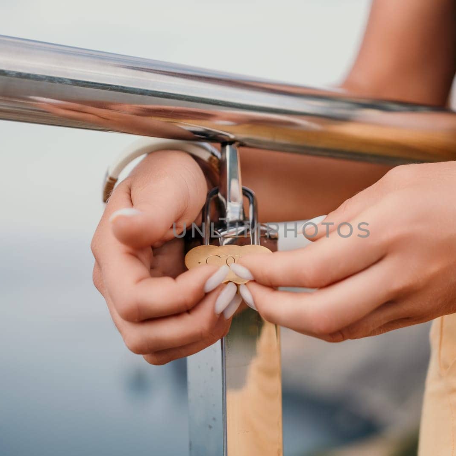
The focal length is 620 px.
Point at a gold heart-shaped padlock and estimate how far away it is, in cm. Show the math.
Location: (222, 257)
Edges: (184, 258), (271, 252)
Size in pixels = √((271 − 184)² + (258 − 252)²) = 87 px
Actual size ≈ 4.6 cm
Depth = focal length × actual size ÷ size in pixels = 620 × 4.6 ÷ 87 = 32.8 cm
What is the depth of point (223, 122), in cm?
35.0
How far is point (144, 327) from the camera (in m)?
0.30
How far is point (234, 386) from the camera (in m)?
0.34
